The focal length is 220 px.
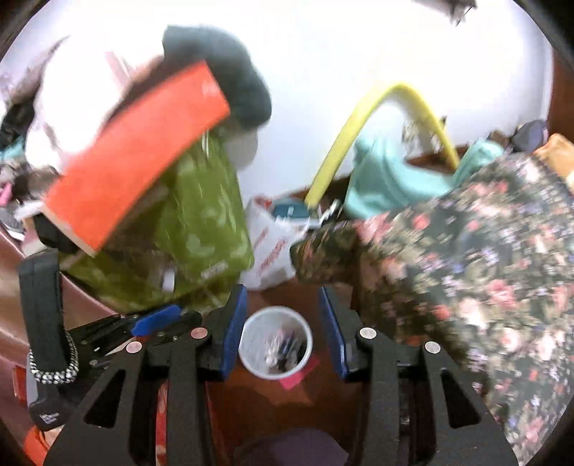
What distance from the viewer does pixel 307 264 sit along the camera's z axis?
0.421m

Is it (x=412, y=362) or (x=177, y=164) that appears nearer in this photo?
(x=412, y=362)

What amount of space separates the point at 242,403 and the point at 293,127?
0.981 metres

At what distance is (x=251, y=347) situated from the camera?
22.67 inches

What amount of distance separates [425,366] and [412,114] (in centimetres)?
106.7

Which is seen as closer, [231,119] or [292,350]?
[231,119]

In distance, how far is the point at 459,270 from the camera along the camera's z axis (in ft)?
0.704

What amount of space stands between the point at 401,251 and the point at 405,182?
0.546 m

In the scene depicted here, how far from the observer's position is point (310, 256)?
0.402m

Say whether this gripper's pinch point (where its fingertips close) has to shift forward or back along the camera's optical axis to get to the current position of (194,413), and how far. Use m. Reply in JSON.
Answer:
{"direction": "back", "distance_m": 0.087}

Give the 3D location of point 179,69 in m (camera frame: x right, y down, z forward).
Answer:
(-0.175, -0.292, 0.273)

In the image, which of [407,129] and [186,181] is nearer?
[186,181]

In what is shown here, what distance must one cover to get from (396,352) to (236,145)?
0.800 m

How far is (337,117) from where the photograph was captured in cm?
73.6

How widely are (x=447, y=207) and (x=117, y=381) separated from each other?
38.7 centimetres

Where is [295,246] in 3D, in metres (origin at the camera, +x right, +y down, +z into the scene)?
(0.032, 0.018, 0.456)

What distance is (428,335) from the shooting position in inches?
7.60

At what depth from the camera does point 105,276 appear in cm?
36.1

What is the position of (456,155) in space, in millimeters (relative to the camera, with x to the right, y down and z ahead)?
(947, -439, 844)

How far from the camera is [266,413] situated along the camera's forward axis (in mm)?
541

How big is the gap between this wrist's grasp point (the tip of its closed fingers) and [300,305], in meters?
0.656

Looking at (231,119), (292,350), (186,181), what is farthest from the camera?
(292,350)

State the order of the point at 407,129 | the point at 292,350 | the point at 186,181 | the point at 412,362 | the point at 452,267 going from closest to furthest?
1. the point at 412,362
2. the point at 452,267
3. the point at 186,181
4. the point at 292,350
5. the point at 407,129

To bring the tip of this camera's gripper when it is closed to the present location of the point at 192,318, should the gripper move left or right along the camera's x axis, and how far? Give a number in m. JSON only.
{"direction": "left", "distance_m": 0.079}

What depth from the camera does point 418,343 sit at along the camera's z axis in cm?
20.7

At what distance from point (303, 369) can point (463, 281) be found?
56.7 centimetres

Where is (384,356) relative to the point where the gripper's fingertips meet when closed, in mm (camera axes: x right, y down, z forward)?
(35, 4, -68)
